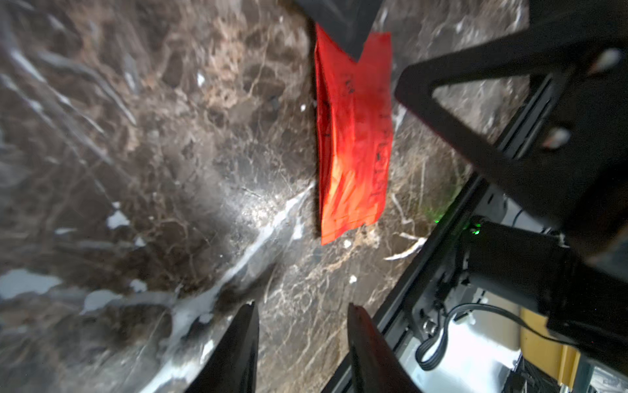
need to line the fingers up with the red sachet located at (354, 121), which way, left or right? right
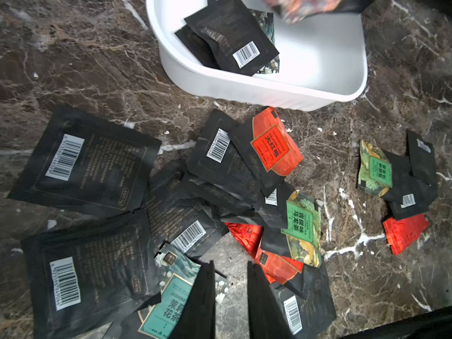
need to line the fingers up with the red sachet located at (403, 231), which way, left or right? right
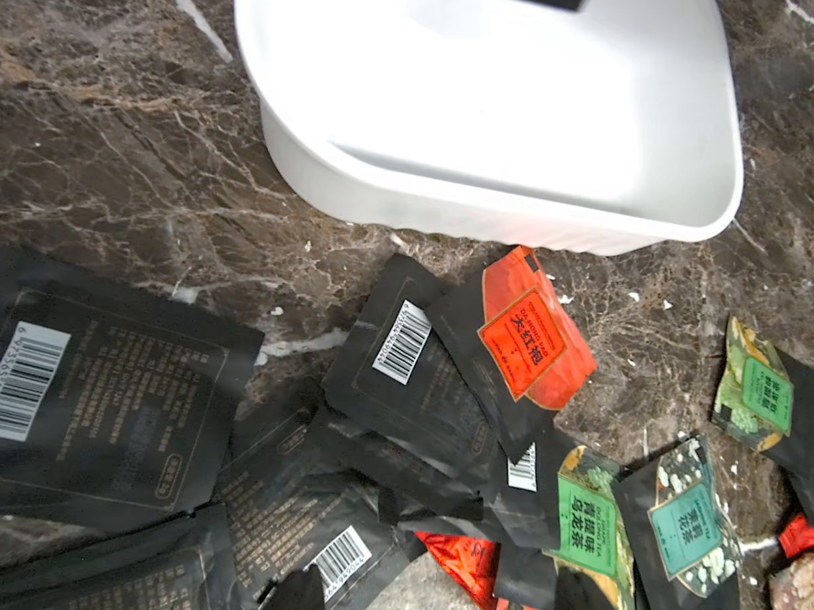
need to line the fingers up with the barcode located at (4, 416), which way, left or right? left
